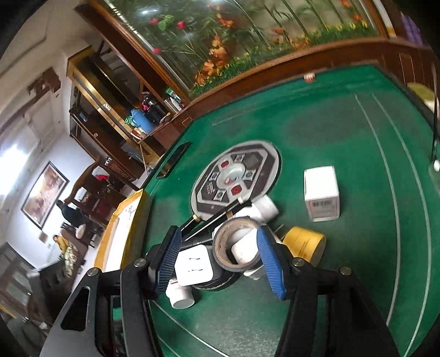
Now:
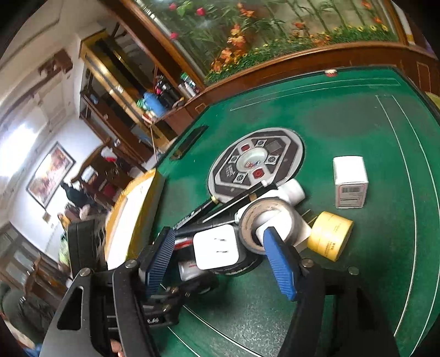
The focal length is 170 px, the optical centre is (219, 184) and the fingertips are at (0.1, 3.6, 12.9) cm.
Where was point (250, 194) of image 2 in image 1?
[227, 212]
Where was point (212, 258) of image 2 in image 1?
[190, 276]
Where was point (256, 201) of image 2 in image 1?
[228, 221]
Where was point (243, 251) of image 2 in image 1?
[218, 268]
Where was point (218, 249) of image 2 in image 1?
[194, 268]
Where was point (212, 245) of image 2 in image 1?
[188, 264]
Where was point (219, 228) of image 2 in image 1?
[194, 248]
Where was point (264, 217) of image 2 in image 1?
[239, 235]
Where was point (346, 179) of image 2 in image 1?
[316, 193]
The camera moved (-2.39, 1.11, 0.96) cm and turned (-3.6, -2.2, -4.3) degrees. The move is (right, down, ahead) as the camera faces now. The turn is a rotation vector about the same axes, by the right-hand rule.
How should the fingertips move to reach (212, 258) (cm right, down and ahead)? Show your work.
Same point in image 1: (190, 276)
Lens distortion: too large to triangulate
Depth by eye ≈ 15.0 cm
Right of the camera ≈ -0.6 cm
Down from the camera ≈ 7.0 cm
Offset = (right, down, depth) - fingertips = (-0.6, 7.0, 15.0) - (0.1, 3.6, 12.9) = (-0.7, 3.4, 2.1) cm
Between the fingers? no
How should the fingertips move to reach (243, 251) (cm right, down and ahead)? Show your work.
Same point in image 1: (218, 268)
Lens distortion: too large to triangulate
Depth by eye ≈ 14.9 cm
Right of the camera ≈ 2.3 cm
Down from the camera ≈ 6.2 cm
Offset = (right, down, depth) - fingertips = (2.3, 6.2, 14.9) - (0.1, 3.6, 12.9) = (2.2, 2.6, 2.0) cm
Between the fingers? no
